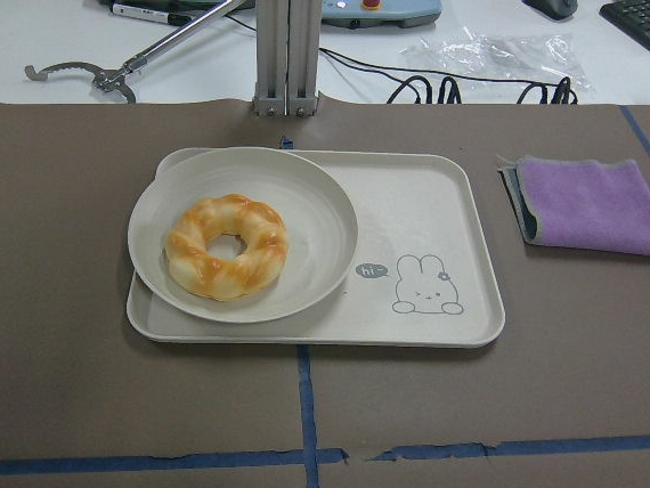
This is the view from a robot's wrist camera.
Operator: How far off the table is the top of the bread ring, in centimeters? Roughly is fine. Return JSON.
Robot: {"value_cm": 3}
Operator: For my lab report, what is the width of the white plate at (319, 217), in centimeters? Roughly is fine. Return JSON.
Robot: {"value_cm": 20}
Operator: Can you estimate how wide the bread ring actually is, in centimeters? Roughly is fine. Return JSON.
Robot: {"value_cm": 10}
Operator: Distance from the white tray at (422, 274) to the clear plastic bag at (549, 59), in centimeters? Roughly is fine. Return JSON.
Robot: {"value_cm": 63}
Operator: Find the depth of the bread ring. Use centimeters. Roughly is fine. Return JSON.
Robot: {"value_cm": 45}
